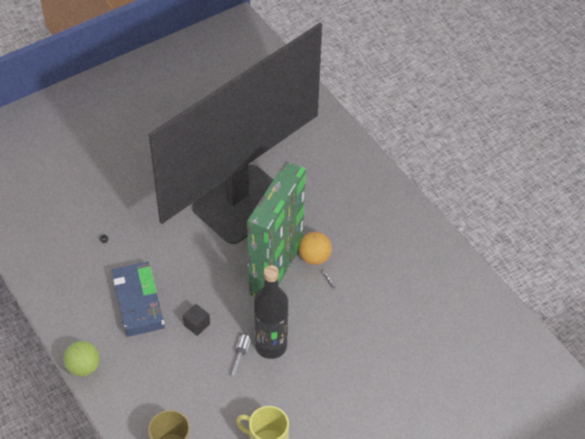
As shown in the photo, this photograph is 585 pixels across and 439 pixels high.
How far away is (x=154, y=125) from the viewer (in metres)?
3.107

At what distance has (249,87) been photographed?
263.0 cm

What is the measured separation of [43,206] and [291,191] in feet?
2.342

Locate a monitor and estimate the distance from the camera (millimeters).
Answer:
[235,138], 2720 millimeters

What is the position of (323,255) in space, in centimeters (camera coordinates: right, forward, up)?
(7.4, 279.1, -8.7)

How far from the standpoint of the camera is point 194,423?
2572 mm

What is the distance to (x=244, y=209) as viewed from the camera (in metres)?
2.926

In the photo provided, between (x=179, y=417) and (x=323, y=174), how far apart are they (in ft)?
2.681

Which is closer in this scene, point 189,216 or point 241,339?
point 241,339

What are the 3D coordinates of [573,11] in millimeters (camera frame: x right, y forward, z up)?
(1078, 4432, 798)

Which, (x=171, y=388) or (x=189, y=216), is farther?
(x=189, y=216)

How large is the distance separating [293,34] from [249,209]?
1560 mm

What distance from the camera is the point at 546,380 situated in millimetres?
2654

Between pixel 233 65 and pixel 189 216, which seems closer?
pixel 189 216

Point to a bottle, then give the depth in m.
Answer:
(271, 316), 2.531 m

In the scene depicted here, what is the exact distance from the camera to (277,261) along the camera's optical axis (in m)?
2.707

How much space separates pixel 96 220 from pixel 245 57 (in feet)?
2.258

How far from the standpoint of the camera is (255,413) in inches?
97.30

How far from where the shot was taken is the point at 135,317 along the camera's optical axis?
8.844ft
